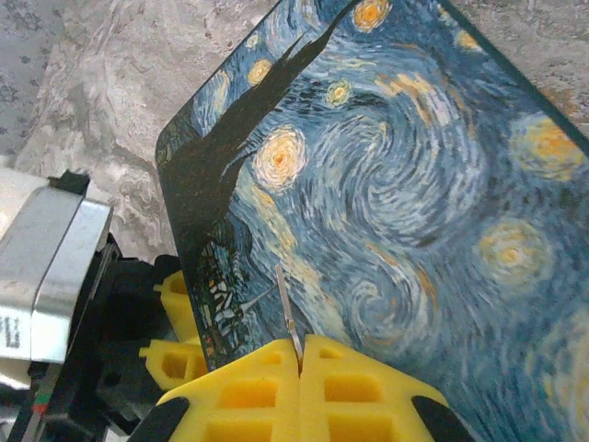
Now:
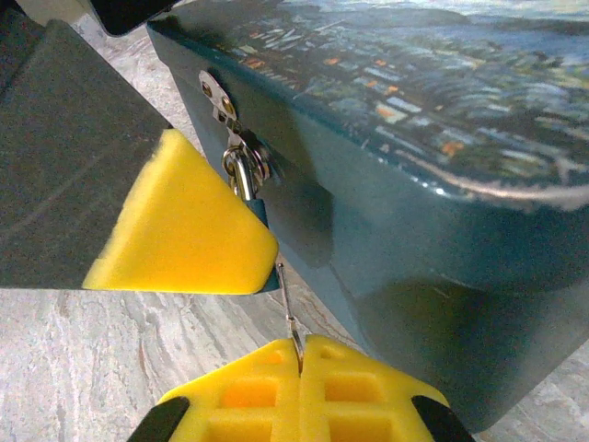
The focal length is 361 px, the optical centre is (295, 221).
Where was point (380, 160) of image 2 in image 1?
out of view
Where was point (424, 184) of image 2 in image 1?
out of view
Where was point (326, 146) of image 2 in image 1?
out of view
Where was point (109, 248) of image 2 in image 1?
out of view
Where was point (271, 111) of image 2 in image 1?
out of view
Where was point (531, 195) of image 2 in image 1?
out of view
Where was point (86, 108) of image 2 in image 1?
out of view
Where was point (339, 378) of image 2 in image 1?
moved
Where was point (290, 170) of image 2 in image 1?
out of view
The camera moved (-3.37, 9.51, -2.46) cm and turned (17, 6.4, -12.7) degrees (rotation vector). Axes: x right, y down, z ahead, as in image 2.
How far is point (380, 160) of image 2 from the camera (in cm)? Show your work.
Same point in image 1: out of view, so can't triangulate
Depth ≈ 5.3 cm
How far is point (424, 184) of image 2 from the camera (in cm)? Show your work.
Same point in image 1: out of view, so can't triangulate
Depth ≈ 4.8 cm
